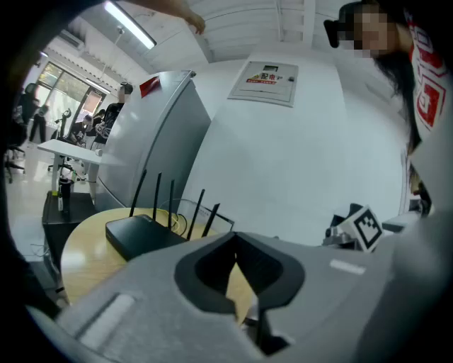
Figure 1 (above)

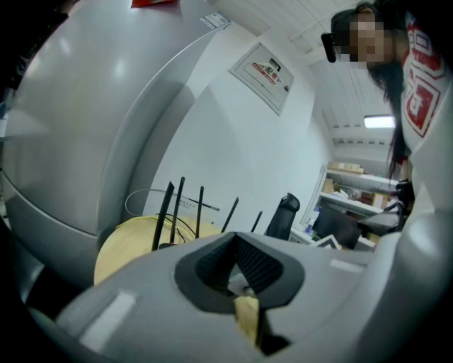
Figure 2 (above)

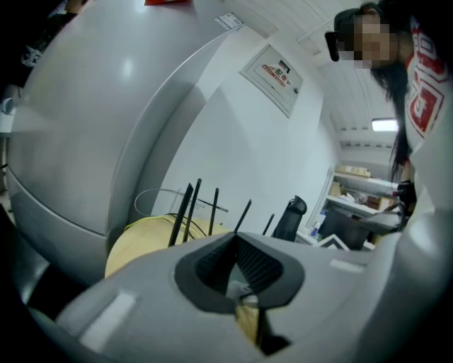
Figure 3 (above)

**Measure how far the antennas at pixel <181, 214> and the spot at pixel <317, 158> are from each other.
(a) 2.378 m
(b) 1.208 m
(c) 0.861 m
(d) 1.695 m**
(d) 1.695 m

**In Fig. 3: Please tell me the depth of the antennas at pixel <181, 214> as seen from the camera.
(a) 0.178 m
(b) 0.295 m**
(a) 0.178 m

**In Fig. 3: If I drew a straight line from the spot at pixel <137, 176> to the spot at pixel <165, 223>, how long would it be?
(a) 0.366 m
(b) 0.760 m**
(a) 0.366 m

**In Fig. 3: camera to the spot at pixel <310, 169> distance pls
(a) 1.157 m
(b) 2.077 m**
(a) 1.157 m

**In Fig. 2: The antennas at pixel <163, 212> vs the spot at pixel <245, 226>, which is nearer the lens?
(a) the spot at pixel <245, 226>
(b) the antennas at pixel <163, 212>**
(b) the antennas at pixel <163, 212>

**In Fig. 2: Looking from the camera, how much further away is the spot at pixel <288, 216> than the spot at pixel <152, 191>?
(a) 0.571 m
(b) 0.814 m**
(a) 0.571 m

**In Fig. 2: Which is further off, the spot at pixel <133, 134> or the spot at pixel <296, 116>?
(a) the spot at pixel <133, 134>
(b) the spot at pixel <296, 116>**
(b) the spot at pixel <296, 116>

